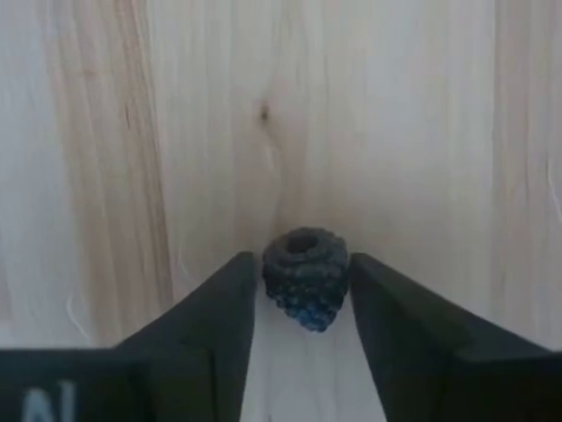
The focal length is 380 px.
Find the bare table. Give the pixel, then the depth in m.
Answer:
[427,152], 0.103 m

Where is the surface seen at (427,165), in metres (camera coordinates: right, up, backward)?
(0.040, 0.012, -0.104)

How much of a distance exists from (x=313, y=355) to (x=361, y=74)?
3.06 inches

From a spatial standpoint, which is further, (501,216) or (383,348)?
(501,216)

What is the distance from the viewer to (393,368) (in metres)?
0.08

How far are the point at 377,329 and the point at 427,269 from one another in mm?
28

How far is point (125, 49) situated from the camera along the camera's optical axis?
3.80 inches

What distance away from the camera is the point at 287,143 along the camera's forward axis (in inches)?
3.98

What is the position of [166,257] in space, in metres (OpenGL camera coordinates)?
(-0.031, -0.012, -0.102)

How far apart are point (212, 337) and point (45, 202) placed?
2.70 inches

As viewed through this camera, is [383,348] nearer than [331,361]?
Yes

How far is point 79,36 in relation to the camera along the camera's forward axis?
3.76 inches

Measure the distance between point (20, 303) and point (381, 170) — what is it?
4.10 inches

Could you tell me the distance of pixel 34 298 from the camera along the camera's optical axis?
101 mm

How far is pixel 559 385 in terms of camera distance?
0.134 feet

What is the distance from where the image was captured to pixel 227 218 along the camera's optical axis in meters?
0.10

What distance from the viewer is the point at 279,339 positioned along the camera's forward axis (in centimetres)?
10.6
